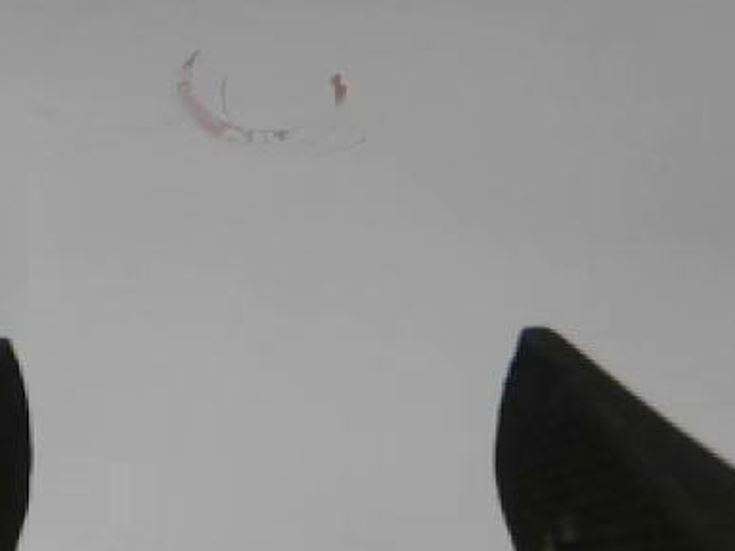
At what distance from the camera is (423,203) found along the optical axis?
414mm

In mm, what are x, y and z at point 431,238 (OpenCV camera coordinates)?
(27, -16, 403)

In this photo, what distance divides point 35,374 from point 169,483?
70mm

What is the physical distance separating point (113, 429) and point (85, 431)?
0.011 m

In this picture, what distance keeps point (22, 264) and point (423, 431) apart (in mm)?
178

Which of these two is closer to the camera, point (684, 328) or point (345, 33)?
point (684, 328)

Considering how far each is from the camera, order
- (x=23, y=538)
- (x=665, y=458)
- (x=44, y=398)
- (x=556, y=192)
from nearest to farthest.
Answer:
(x=665, y=458)
(x=23, y=538)
(x=44, y=398)
(x=556, y=192)

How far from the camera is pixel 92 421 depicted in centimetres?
34.7

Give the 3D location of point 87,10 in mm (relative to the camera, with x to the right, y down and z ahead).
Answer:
(-147, -139, 475)

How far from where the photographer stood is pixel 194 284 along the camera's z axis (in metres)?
0.383

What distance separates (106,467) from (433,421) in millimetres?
121

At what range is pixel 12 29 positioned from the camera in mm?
463

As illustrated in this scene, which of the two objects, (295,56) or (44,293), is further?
(295,56)

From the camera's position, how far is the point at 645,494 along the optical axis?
87 millimetres

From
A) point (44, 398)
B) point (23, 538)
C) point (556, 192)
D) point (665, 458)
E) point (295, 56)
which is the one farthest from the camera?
point (295, 56)

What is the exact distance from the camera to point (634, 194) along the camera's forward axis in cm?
42.3

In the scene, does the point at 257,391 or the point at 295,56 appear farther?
the point at 295,56

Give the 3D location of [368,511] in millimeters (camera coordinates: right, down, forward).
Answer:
(0, 82, 335)

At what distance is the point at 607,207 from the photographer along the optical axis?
41.8 centimetres

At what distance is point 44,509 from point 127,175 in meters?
0.154

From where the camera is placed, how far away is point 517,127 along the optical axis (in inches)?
17.41

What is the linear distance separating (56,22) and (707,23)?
33.2cm

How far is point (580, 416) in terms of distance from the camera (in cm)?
9.9
